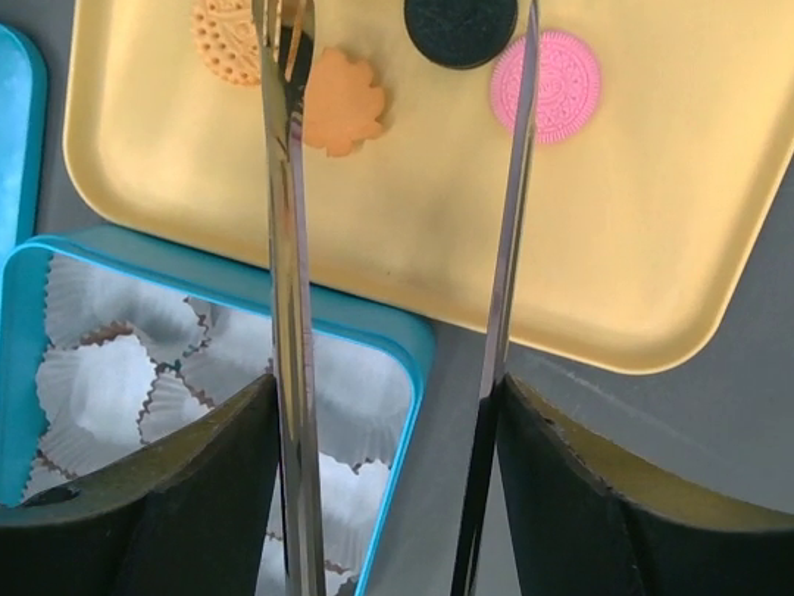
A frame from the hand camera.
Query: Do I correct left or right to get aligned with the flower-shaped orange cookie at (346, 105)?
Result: left
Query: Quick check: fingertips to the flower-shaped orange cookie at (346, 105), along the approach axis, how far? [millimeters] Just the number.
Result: 141
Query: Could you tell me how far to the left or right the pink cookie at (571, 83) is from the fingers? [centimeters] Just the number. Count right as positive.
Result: +7.3
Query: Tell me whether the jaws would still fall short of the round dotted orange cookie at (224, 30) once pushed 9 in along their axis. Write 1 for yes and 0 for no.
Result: 0
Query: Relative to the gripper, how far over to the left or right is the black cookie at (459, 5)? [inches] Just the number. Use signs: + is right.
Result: +1.1
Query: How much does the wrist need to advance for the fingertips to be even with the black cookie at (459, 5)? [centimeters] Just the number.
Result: 15.9
